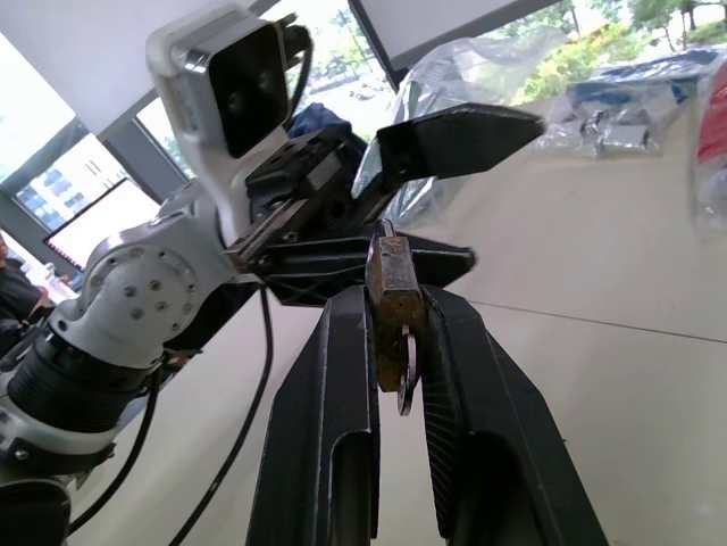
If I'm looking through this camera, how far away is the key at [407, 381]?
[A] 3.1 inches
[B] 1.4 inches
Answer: A
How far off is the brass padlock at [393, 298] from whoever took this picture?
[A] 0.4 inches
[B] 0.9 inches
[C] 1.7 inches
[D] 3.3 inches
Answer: D
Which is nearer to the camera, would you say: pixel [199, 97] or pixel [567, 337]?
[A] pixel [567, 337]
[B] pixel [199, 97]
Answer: B
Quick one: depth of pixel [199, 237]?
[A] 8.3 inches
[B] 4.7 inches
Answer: A
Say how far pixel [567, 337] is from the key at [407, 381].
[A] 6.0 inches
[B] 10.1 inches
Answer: B
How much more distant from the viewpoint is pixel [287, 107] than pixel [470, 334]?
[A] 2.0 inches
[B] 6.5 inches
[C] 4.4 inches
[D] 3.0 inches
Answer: C
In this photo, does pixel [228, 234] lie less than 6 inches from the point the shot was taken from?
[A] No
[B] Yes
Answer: A
